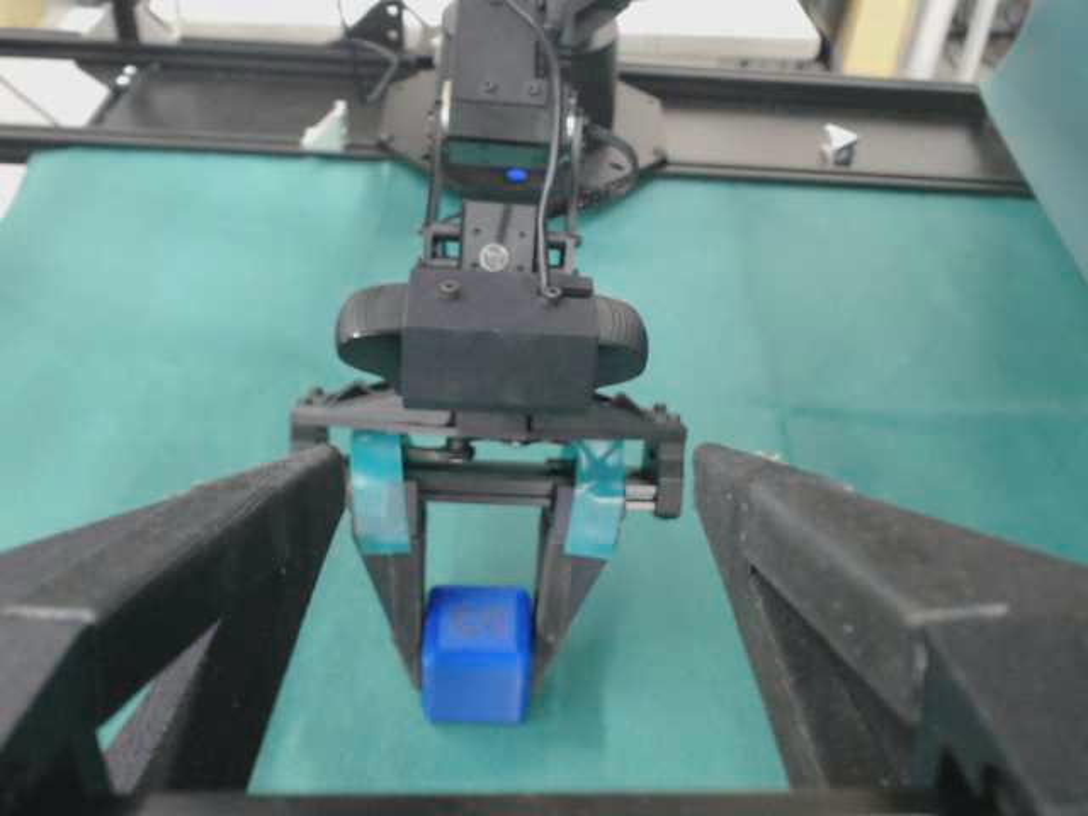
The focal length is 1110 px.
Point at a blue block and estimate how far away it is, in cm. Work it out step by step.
Location: (478, 629)
Edges: (476, 589), (476, 723)
Apparent size = 723 - 589 = 134 px
True size ~ 5.1 cm
Distance = focal length * true size / apparent size = 1110 * 5.1 / 134 = 42.2 cm
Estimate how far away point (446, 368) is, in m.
0.300
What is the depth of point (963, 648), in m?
0.082
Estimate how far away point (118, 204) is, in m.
0.677
